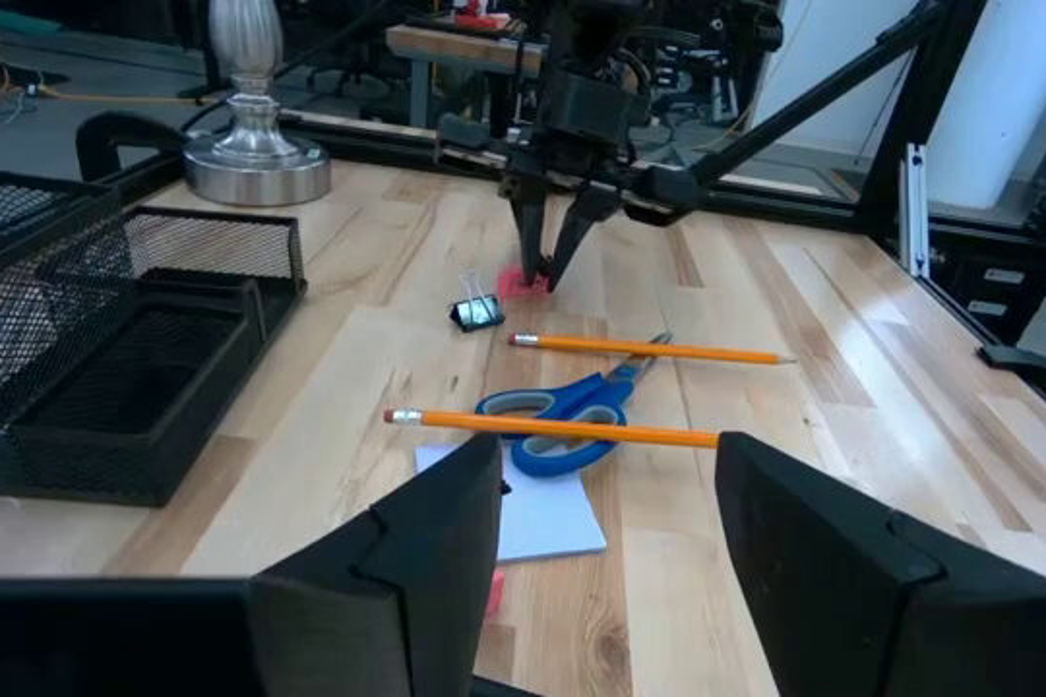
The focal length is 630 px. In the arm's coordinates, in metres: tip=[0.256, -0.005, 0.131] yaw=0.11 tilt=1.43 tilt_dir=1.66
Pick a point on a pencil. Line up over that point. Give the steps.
Pencil: pixel (407, 417)
Where the gripper would land: below the image
Offset right in the image ~ -0.069 m
Offset up in the image ~ 0.179 m
Image right, in the arm's axes = (cos(yaw), sin(yaw)) = (cos(0.11), sin(0.11)) = (0.994, 0.110)
Image up, in the arm's axes = (-sin(yaw), cos(yaw)) = (-0.110, 0.994)
Move = offset right * image right + offset up * image up = -0.069 * (0.994, 0.110) + 0.179 * (-0.110, 0.994) = (-0.088, 0.170) m
Target = tip + move = (0.256, -0.005) + (-0.088, 0.170) = (0.168, 0.165) m
Length of the move = sqrt((-0.088)**2 + 0.170**2) = 0.191 m
Lined up to begin with (within 0.02 m)? 0.191 >= 0.02, so no
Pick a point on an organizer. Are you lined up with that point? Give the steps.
Organizer: pixel (111, 312)
Where the gripper would land: below the image
Offset right in the image ~ -0.220 m
Offset up in the image ~ 0.193 m
Image right, in the arm's axes = (cos(yaw), sin(yaw)) = (cos(0.11), sin(0.11)) = (0.994, 0.110)
Image up, in the arm's axes = (-sin(yaw), cos(yaw)) = (-0.110, 0.994)
Move = offset right * image right + offset up * image up = -0.220 * (0.994, 0.110) + 0.193 * (-0.110, 0.994) = (-0.240, 0.168) m
Target = tip + move = (0.256, -0.005) + (-0.240, 0.168) = (0.016, 0.163) m
Length of the move = sqrt((-0.240)**2 + 0.168**2) = 0.293 m
Lined up (within 0.02 m)? 0.293 >= 0.02, so no
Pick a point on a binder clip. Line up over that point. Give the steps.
Binder clip: pixel (477, 312)
Where the gripper would land: below the image
Offset right in the image ~ -0.048 m
Offset up in the image ~ 0.304 m
Image right, in the arm's axes = (cos(yaw), sin(yaw)) = (cos(0.11), sin(0.11)) = (0.994, 0.110)
Image up, in the arm's axes = (-sin(yaw), cos(yaw)) = (-0.110, 0.994)
Move = offset right * image right + offset up * image up = -0.048 * (0.994, 0.110) + 0.304 * (-0.110, 0.994) = (-0.081, 0.297) m
Target = tip + move = (0.256, -0.005) + (-0.081, 0.297) = (0.175, 0.292) m
Length of the move = sqrt((-0.081)**2 + 0.297**2) = 0.308 m
Lined up to begin with (within 0.02 m)? 0.308 >= 0.02, so no
